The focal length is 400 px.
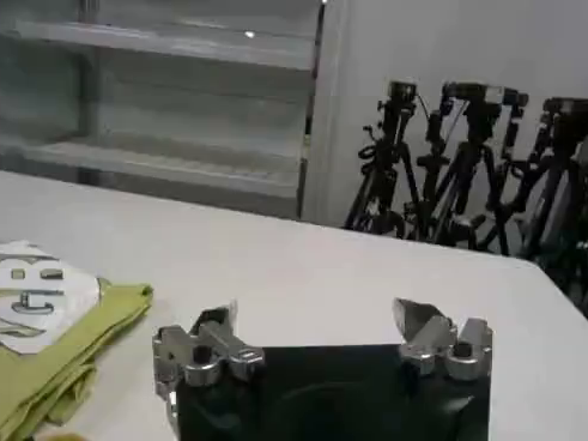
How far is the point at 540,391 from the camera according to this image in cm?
35.8

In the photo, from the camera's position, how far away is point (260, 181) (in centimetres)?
118.1

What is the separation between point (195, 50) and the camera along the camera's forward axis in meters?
1.119

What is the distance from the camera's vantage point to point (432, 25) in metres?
1.483

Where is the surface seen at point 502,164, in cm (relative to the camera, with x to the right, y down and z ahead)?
(70.4, -18.7, 130.8)

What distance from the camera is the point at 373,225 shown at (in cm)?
123.2

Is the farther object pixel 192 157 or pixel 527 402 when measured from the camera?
pixel 192 157

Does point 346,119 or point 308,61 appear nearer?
point 308,61

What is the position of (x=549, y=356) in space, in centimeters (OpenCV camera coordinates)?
(27.5, 14.6, 41.0)

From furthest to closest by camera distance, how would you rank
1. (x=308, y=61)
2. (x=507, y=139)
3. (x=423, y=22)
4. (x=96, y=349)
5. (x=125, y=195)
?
(x=423, y=22) > (x=507, y=139) > (x=308, y=61) > (x=125, y=195) > (x=96, y=349)

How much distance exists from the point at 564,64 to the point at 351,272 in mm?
1476

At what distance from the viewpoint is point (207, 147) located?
1.552 meters

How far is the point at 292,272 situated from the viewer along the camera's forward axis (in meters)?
0.537

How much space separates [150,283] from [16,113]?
1152 millimetres

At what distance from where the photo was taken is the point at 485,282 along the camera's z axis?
0.568 metres

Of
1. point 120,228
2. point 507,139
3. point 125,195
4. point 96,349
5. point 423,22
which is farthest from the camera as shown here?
point 423,22

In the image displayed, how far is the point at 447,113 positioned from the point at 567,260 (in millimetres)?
561

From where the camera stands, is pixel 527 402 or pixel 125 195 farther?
pixel 125 195

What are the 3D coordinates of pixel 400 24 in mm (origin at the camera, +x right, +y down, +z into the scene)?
(405, -740, 1494)

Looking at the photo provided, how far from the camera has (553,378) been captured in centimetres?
37.7

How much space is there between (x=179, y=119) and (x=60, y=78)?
1.386 feet

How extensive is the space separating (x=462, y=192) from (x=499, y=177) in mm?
156

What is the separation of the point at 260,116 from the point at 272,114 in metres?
0.048
